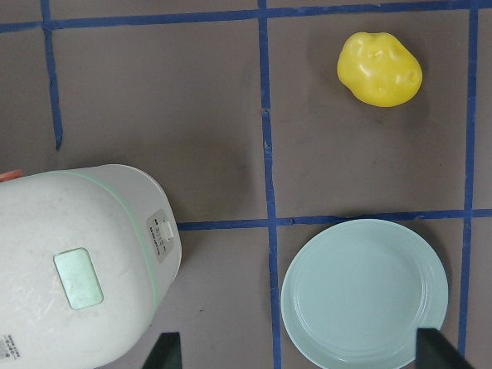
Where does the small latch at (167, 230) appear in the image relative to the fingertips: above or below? above
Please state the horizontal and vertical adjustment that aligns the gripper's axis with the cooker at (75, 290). left 15.5 cm / down 2.5 cm
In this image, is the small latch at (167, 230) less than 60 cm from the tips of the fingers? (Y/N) Y
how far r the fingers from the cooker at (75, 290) 20.0 cm
